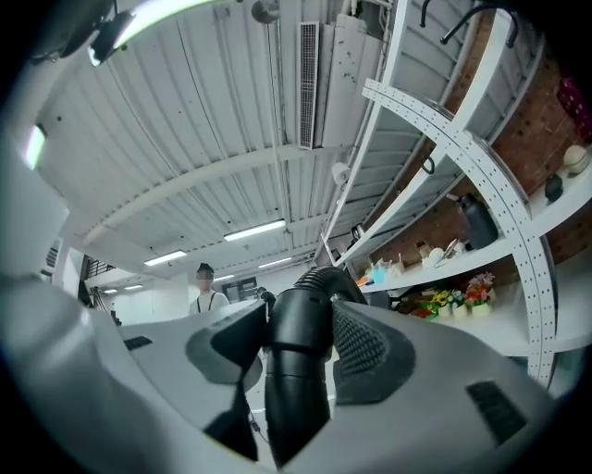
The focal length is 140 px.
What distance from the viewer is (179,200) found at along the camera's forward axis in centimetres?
191.2

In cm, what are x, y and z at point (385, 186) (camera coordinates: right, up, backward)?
(99.0, 50.3, -136.5)

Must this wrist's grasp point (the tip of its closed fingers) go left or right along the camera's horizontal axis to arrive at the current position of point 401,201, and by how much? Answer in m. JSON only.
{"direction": "right", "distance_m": 0.600}

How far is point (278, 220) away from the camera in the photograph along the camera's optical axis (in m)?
2.68

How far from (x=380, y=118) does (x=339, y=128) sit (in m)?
0.91

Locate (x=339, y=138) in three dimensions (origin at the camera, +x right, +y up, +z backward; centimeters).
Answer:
(53.7, 115.0, -149.6)

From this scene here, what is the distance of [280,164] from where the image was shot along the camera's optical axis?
79.82 inches

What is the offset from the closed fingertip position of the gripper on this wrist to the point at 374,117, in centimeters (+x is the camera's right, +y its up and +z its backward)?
(46.4, 72.6, -51.3)

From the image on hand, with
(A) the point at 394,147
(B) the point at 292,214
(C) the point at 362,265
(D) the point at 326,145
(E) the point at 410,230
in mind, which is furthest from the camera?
(B) the point at 292,214

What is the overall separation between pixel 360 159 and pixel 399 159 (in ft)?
1.62

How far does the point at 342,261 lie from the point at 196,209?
2.63 meters

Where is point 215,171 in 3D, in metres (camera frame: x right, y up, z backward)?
(-1.055, 0.779, -1.586)

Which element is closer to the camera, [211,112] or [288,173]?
[211,112]

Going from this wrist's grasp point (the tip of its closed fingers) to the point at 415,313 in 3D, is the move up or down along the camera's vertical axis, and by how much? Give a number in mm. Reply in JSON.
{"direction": "down", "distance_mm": 644}

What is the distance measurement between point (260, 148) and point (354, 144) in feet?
4.14

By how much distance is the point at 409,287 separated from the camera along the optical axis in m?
1.27

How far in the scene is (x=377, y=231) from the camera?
42.68 inches

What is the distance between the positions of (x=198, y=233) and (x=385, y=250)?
3.70m

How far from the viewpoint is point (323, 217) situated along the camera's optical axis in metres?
3.82

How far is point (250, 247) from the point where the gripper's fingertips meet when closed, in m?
4.37

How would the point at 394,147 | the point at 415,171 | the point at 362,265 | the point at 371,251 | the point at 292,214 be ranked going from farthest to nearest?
the point at 292,214
the point at 362,265
the point at 371,251
the point at 415,171
the point at 394,147

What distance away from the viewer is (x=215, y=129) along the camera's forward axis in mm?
1271

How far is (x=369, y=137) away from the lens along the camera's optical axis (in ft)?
2.42

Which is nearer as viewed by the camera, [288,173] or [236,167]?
[236,167]

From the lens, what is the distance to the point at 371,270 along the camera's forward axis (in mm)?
1634

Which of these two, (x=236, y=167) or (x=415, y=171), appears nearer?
(x=415, y=171)

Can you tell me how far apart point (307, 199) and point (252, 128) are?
185.0 cm
